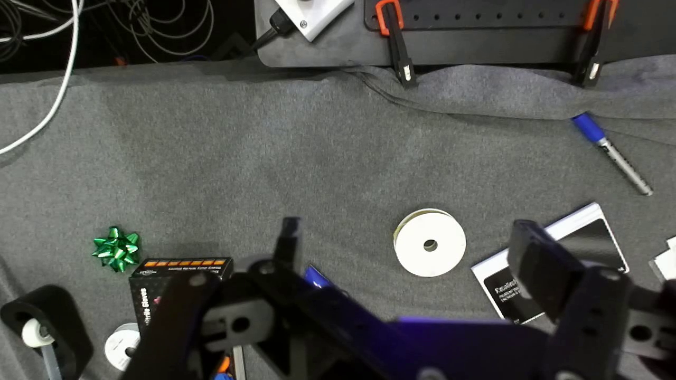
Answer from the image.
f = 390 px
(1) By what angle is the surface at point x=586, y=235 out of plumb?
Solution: around 89°
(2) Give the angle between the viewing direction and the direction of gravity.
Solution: around 16°
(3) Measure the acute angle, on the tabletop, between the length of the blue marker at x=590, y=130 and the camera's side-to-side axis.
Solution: around 44°
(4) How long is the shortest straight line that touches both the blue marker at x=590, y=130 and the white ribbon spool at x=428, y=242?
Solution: around 20.5 cm
